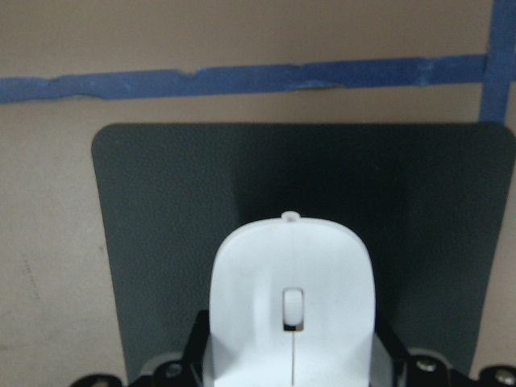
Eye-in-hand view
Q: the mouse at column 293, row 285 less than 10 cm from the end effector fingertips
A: yes
